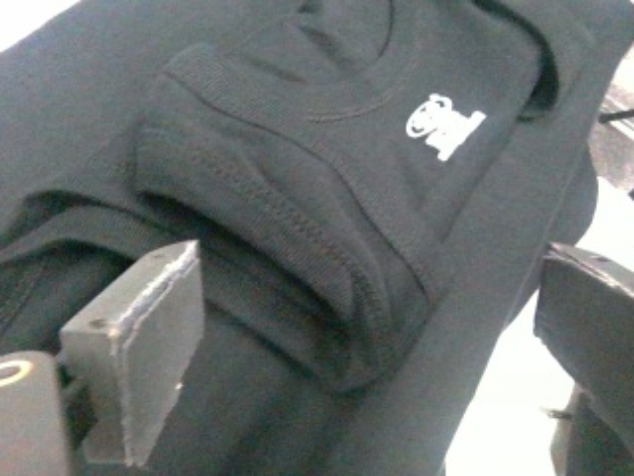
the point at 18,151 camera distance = 144 mm.
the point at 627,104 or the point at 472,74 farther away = The point at 627,104.
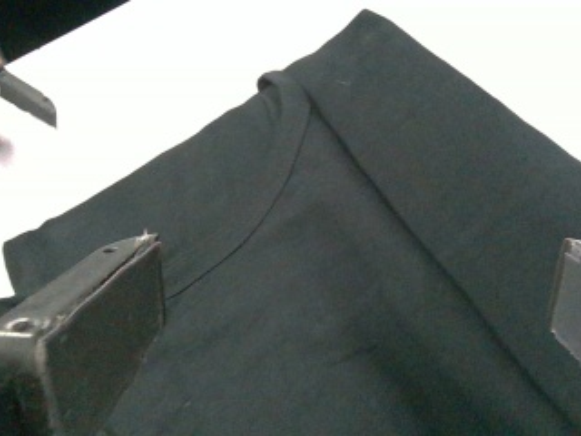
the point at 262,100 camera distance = 287 mm.
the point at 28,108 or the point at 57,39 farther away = The point at 57,39.
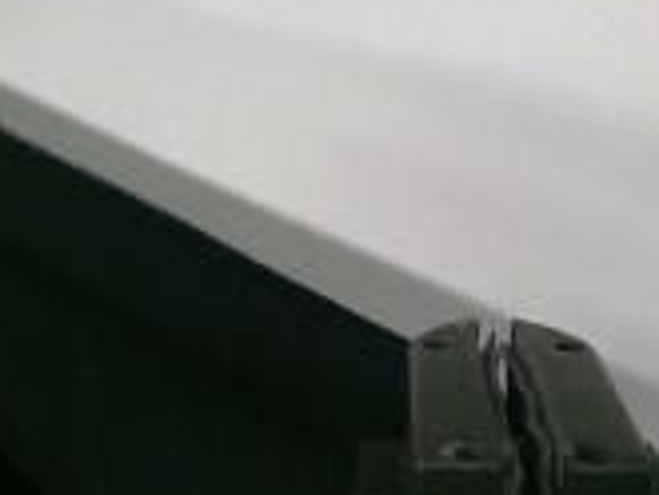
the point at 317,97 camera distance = 252 mm.
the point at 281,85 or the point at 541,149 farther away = The point at 281,85.
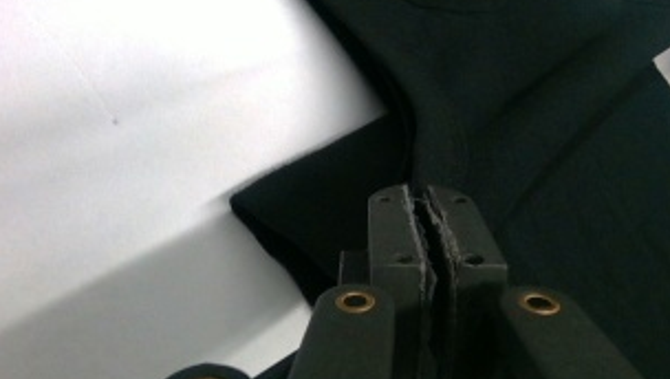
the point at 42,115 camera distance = 139 mm.
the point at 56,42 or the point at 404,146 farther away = The point at 404,146.
